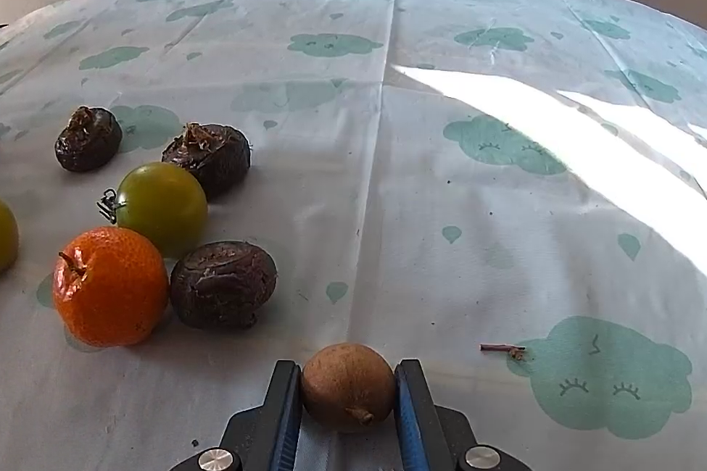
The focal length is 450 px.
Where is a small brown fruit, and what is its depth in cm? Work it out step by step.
Pixel: (346, 382)
Edge pixels: (302, 387), (395, 387)
Span in pixels = 395 − 302 = 93 px
Actual span ≈ 2.4 cm
Distance = focal length × actual span ÷ span in pixels = 450 × 2.4 ÷ 93 = 11.6 cm
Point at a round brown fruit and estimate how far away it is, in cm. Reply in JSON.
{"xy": [217, 156], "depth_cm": 17.2}
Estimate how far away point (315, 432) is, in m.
0.120
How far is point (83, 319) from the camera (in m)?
0.116
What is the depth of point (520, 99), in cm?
23.1
